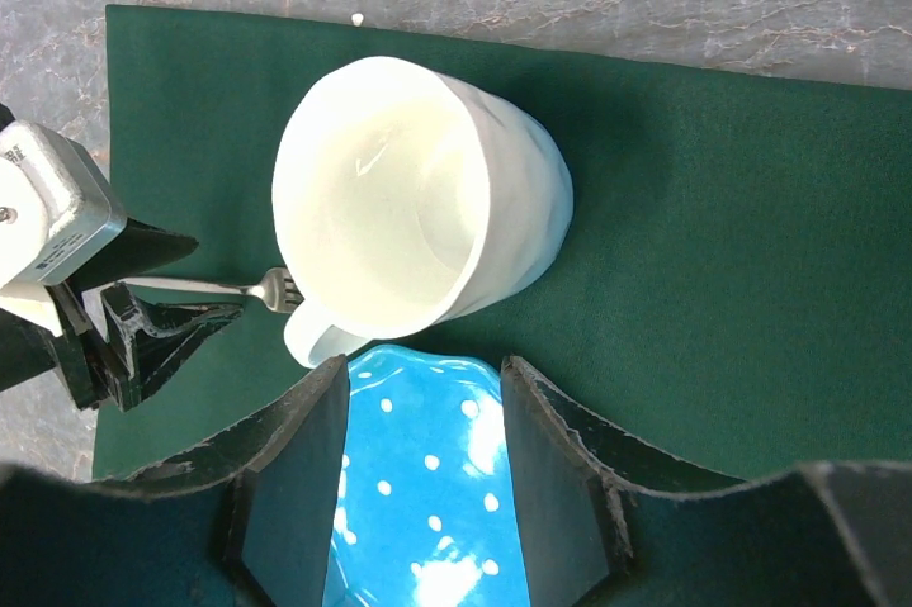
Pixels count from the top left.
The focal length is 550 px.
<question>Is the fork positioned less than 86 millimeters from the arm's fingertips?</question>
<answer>No.</answer>
